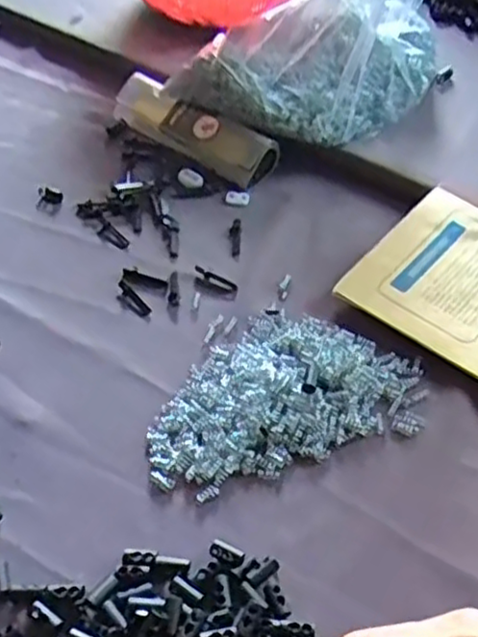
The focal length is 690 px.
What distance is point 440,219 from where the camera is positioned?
53.4 cm

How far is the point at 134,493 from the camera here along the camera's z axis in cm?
39.3

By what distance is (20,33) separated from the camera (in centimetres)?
77.0

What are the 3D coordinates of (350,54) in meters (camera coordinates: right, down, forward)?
(0.096, -0.219, 0.611)

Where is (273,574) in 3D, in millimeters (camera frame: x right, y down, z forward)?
(18, 135, 351)

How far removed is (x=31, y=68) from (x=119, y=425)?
44.0 centimetres

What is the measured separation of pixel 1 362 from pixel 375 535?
26.5cm

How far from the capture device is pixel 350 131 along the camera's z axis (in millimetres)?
603

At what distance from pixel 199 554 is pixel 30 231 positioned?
310 millimetres

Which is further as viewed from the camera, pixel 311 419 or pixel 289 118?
pixel 289 118

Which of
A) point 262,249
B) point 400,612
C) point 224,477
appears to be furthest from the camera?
point 262,249

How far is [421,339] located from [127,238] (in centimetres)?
23.6

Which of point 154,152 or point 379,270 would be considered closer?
point 379,270

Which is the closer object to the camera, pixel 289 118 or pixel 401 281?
pixel 401 281

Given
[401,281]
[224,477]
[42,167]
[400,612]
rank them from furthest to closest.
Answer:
[42,167] → [401,281] → [224,477] → [400,612]

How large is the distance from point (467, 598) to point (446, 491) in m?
0.067

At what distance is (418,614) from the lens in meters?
0.335

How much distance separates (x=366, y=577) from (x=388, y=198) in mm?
332

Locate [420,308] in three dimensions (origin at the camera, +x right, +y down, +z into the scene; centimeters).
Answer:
(12.6, -0.6, 47.6)

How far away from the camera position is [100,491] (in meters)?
0.396

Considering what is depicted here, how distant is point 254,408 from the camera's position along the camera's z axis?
41.7 cm

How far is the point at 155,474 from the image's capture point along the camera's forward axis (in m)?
0.400

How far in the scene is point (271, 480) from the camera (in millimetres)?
396
